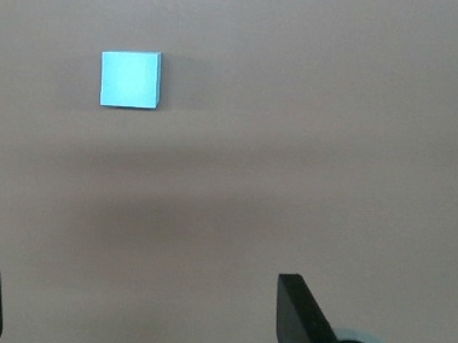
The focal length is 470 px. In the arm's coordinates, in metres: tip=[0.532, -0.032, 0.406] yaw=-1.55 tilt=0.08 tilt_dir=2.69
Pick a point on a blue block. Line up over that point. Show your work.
Blue block: pixel (131, 73)
Spot straight below the gripper: (175, 101)
Offset right in the image ≈ -0.047 m
Offset up in the image ≈ 0.040 m
Image right, in the arm's axes = (cos(yaw), sin(yaw)) = (cos(-1.55), sin(-1.55)) = (0.021, -1.000)
Image up, in the arm's axes = (-sin(yaw), cos(yaw)) = (1.000, 0.021)
Move = offset right × image right + offset up × image up = -0.047 × (0.021, -1.000) + 0.040 × (1.000, 0.021) = (0.039, 0.048) m
Goal = tip + move = (0.532, -0.032) + (0.039, 0.048) = (0.571, 0.016) m
Length of the move = √(0.039² + 0.048²) = 0.062 m
Lined up already (within 0.02 m)? 0.062 ≥ 0.02, so no
